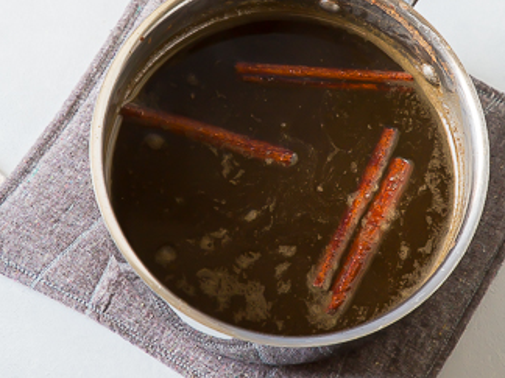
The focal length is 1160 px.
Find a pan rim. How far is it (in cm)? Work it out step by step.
Position in the image: (262, 336)
Edges: (100, 94), (477, 224)
Size in pixels = sqrt((477 - 100)^2 + (224 - 94)^2) = 399 px
Real size ≈ 15.5 cm
Depth = focal length * real size / size in pixels = 1160 * 15.5 / 399 = 45.1 cm
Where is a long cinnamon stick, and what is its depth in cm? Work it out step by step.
Position in the image: (209, 134)
Edges: (120, 109), (296, 161)
Size in pixels = sqrt((296 - 120)^2 + (161 - 109)^2) = 184 px
Real size ≈ 7.7 cm
Depth = focal length * real size / size in pixels = 1160 * 7.7 / 184 = 48.5 cm
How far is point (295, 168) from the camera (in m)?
0.483
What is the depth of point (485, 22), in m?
0.604
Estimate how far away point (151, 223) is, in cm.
46.5
